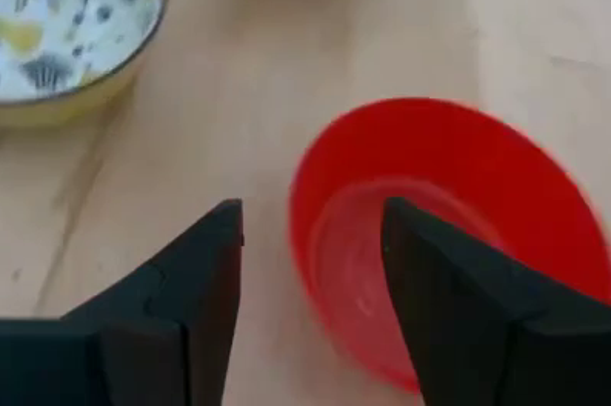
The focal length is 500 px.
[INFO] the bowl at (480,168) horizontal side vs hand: right
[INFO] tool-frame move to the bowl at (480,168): 3.4 inches to the right, 1.4 inches down and 4.0 inches forward
